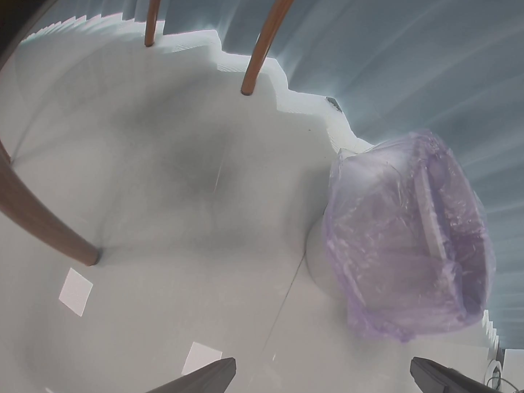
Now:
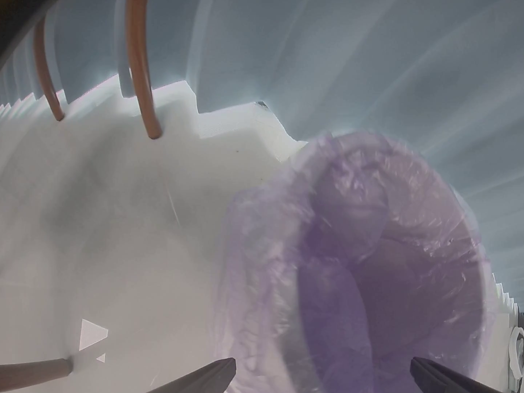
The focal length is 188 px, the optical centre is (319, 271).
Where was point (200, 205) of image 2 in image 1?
[278, 158]
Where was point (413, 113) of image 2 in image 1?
[450, 140]
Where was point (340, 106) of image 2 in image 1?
[398, 120]
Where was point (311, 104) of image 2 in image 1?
[378, 112]
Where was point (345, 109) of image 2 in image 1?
[401, 124]
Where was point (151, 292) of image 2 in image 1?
[220, 210]
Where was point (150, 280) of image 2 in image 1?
[222, 200]
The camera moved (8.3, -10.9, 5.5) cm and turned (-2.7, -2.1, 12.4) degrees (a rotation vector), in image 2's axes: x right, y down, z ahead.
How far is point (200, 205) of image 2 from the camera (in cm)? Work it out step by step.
Match in image 1: (278, 158)
Lens distortion: too large to triangulate
Depth: about 27.9 cm
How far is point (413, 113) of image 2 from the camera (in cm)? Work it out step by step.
Match in image 1: (450, 140)
Lens distortion: too large to triangulate
Depth: about 28.2 cm
